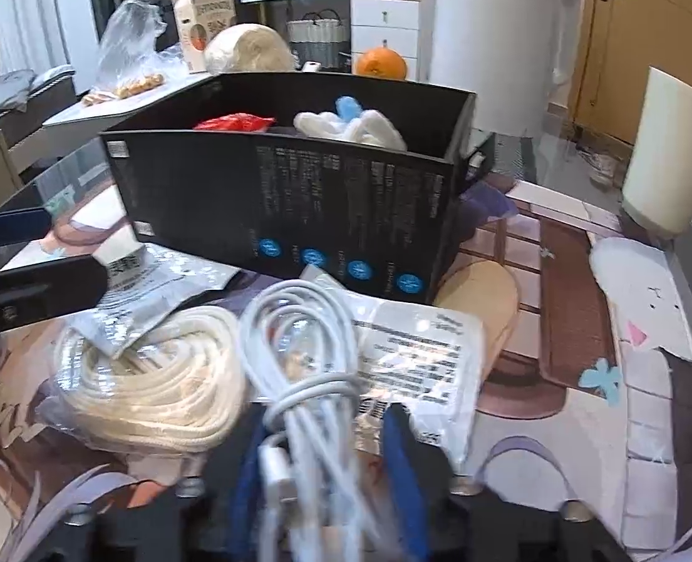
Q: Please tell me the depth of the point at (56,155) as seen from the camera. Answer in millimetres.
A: Approx. 1029 millimetres
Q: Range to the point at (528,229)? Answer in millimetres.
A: Approx. 224 millimetres
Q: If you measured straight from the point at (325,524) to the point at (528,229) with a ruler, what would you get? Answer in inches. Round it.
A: Approx. 8 inches
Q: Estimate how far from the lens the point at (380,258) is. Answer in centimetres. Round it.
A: Approx. 15 centimetres
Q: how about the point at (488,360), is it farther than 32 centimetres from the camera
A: No
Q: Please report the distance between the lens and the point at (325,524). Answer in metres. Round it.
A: Approx. 0.08 metres
